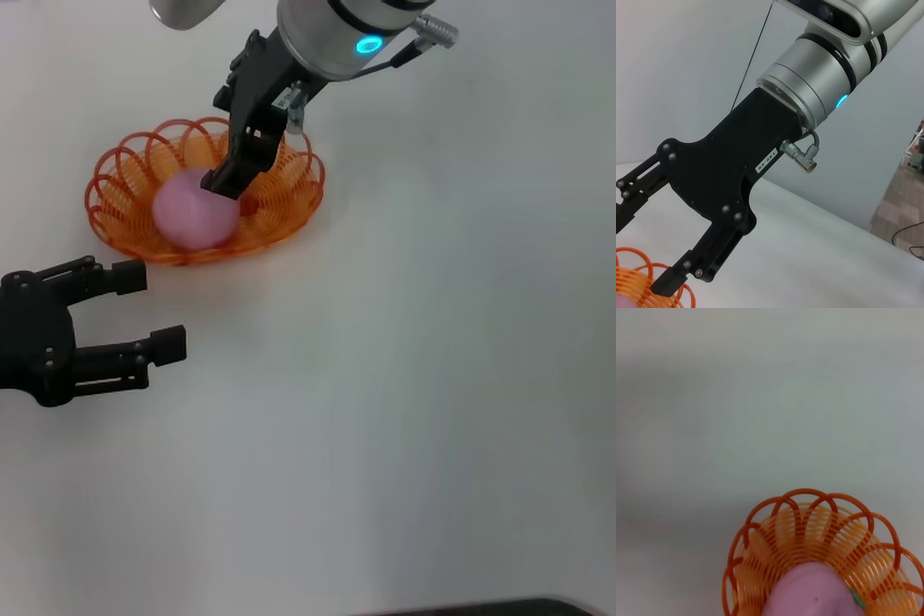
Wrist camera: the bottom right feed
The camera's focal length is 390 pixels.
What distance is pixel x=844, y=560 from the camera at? roughly 265 millimeters
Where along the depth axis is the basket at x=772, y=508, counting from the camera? roughly 272 millimeters
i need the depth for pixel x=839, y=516 roughly 262 millimeters
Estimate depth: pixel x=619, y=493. roughly 287 millimeters
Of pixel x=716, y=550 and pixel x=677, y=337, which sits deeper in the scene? pixel x=677, y=337
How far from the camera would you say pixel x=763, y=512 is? roughly 269 millimeters
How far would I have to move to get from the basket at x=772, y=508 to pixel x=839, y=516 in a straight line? roughly 47 millimeters
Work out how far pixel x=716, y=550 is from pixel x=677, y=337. roughly 207 millimeters
